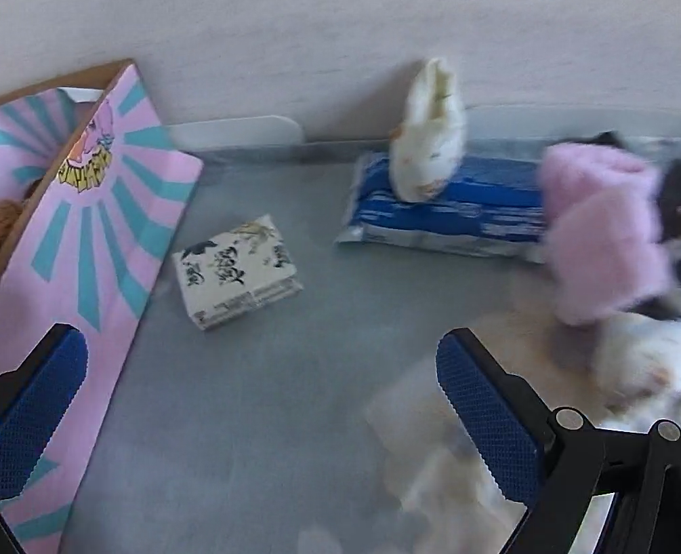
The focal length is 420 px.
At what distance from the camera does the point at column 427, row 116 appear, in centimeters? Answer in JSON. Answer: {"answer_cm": 21.9}
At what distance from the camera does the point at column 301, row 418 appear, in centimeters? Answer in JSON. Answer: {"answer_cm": 18.2}
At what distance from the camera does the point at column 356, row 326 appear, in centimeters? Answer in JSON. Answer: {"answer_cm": 20.6}
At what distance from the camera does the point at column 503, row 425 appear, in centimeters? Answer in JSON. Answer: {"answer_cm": 7.9}
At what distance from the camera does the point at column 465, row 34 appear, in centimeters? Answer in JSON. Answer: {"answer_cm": 20.1}
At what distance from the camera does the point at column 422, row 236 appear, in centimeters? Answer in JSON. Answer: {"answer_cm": 22.2}
